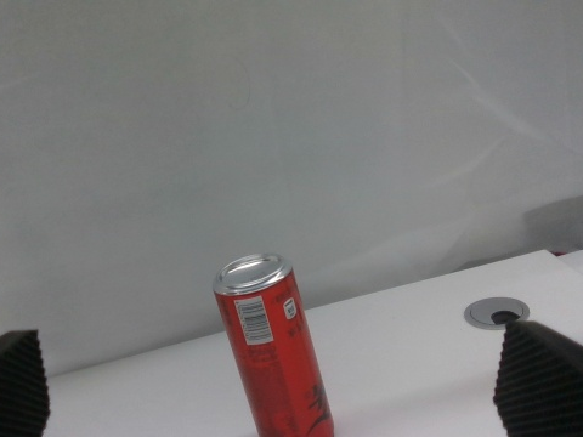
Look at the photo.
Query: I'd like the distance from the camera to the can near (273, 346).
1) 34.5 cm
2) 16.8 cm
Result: 1)
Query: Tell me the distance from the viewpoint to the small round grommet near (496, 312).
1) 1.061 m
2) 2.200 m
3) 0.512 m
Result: 3)
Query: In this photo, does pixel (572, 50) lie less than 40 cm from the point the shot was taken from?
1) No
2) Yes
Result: 1)
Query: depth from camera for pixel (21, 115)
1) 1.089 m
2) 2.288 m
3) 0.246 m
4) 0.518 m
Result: 4)
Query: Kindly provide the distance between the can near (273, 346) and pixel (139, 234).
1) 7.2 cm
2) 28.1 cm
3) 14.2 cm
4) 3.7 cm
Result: 2)
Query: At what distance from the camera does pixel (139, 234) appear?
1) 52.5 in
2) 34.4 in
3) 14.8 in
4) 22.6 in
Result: 4)
